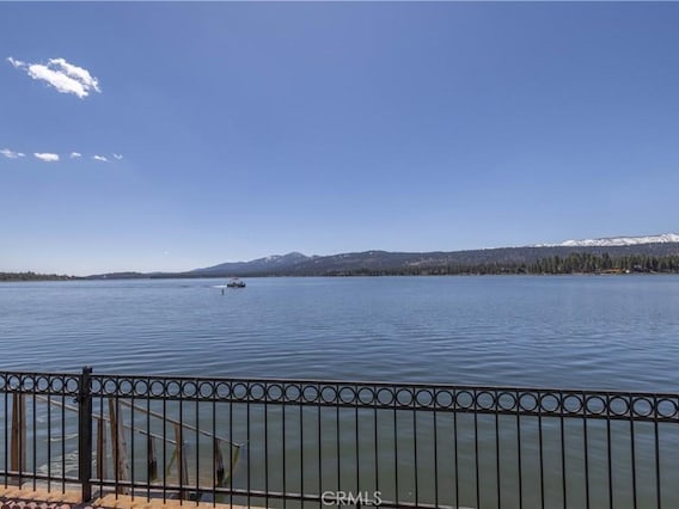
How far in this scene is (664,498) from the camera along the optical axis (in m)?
8.13

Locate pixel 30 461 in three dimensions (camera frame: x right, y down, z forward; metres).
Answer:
(-6.62, 4.45, 9.38)

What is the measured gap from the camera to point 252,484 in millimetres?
8559

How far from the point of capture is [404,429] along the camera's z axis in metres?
11.2

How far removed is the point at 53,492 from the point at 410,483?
610cm

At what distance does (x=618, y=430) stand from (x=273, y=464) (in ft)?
26.9

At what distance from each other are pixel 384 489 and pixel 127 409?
24.7ft

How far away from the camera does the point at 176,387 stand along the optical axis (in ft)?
49.5

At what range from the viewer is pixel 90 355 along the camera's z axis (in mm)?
21850

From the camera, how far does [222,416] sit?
40.6 feet

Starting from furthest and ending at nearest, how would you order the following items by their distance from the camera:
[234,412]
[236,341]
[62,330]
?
[62,330] → [236,341] → [234,412]

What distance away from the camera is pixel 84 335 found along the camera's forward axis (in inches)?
1152

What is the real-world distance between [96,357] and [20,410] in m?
16.6

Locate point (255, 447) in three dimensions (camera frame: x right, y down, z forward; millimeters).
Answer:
(-1921, 4390, 10114)

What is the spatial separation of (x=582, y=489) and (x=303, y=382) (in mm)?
6722

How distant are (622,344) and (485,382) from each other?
41.6 feet

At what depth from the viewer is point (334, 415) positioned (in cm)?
1240

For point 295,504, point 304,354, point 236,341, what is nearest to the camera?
point 295,504

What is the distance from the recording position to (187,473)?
8.35 m

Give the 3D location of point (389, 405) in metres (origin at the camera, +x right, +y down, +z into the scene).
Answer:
(0.47, 1.46, 4.33)

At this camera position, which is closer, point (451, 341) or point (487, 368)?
point (487, 368)

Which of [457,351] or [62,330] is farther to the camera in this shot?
[62,330]

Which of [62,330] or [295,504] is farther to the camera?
[62,330]
